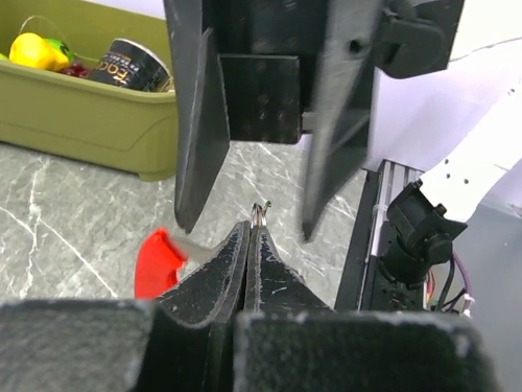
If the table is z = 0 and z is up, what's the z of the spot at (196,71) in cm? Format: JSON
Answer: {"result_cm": 36.3}
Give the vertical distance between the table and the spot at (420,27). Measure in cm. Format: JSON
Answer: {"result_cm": 37.7}
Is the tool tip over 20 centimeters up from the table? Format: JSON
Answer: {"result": true}
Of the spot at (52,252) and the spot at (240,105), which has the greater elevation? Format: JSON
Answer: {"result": "spot at (240,105)"}
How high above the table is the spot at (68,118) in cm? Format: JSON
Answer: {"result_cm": 9.9}
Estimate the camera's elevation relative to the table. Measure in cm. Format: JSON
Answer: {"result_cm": 44.2}
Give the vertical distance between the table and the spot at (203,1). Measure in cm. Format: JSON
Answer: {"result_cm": 38.7}
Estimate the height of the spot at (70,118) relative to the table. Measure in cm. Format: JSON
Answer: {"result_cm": 10.0}
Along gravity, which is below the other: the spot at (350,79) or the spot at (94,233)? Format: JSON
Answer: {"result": "spot at (94,233)"}
